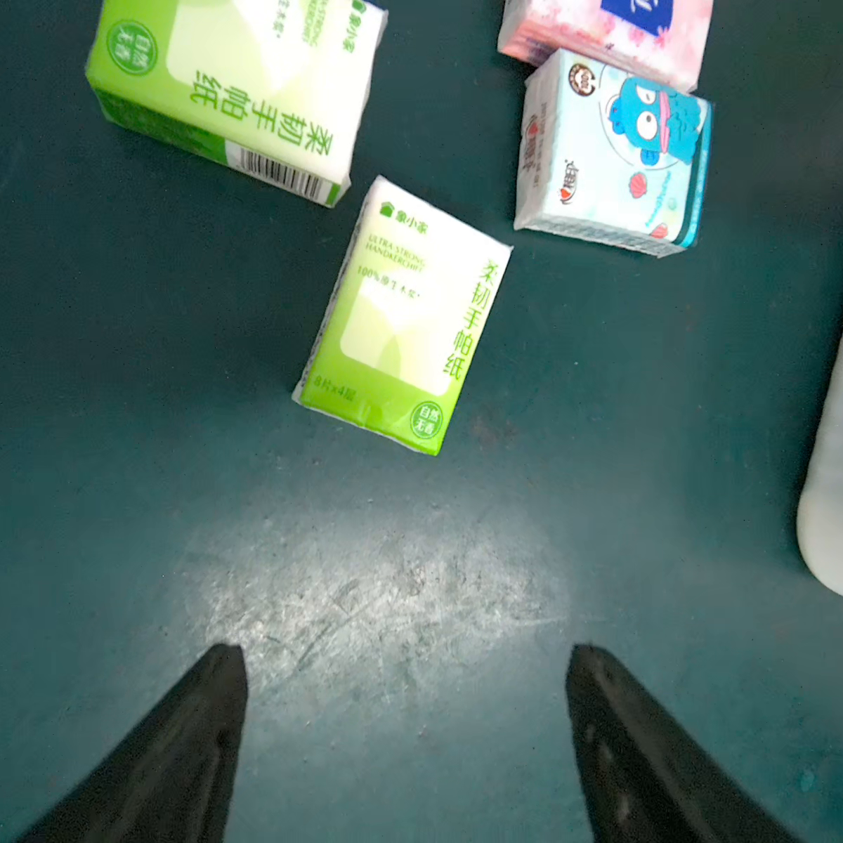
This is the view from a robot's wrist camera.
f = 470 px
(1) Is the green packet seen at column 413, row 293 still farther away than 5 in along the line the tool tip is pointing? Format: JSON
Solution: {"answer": false}
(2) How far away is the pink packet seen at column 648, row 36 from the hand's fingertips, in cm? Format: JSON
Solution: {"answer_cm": 20.6}
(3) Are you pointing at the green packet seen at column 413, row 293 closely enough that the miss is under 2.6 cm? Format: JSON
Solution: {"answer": false}
